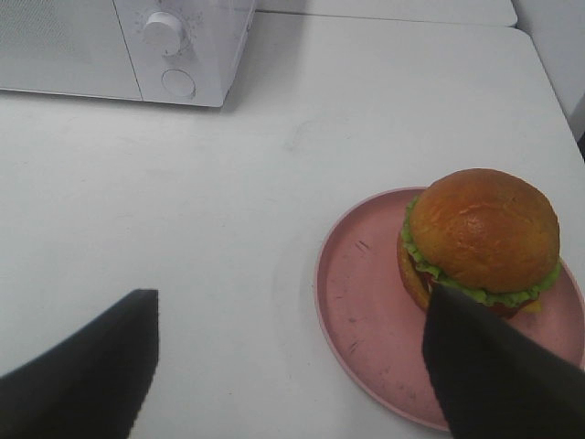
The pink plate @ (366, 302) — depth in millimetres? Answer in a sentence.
It's about 378 mm away.
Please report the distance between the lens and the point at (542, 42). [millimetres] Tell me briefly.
Maybe 618 mm.
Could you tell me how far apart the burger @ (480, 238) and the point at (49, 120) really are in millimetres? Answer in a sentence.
The distance is about 476 mm.
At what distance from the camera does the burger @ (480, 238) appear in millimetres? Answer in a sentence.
It's 301 mm away.
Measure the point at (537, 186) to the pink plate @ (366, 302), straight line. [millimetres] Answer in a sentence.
It's about 233 mm.
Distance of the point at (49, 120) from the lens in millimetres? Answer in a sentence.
It's about 528 mm away.
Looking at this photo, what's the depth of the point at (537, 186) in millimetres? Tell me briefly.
Approximately 471 mm.
